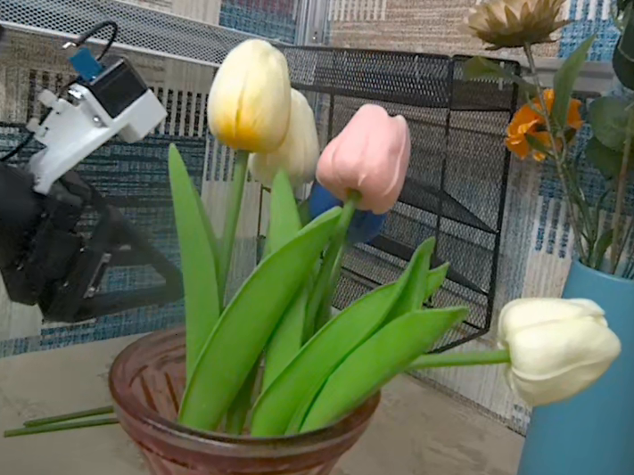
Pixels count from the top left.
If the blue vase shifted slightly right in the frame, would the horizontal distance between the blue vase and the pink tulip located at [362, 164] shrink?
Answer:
no
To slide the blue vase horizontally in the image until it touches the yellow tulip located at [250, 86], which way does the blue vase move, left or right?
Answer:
left
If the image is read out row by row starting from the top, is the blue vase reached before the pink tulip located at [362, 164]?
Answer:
no
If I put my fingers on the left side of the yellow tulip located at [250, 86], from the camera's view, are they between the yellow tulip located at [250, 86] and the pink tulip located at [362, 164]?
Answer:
no
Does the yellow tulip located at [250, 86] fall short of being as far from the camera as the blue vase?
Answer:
yes
